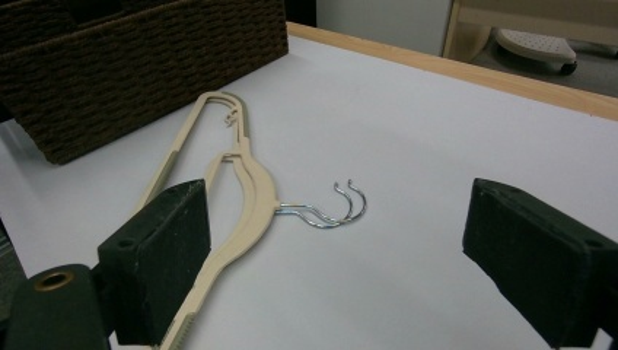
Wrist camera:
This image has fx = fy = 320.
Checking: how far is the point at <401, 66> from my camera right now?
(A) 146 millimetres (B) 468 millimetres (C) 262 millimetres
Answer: B
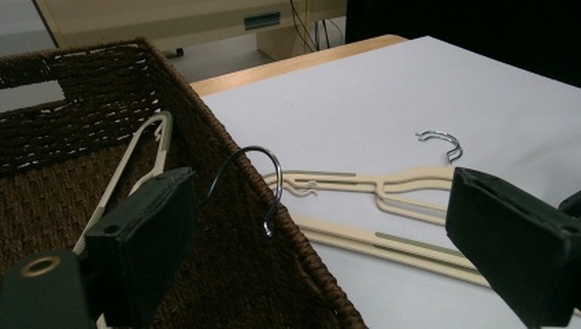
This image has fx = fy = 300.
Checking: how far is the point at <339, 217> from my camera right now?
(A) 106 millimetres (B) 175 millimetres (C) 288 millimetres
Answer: C
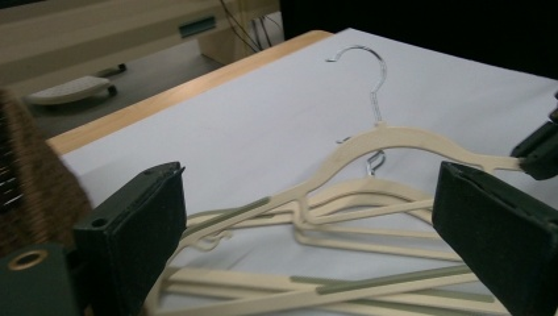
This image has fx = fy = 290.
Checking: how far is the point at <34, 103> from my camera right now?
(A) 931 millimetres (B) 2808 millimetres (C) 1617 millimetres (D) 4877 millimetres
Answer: C
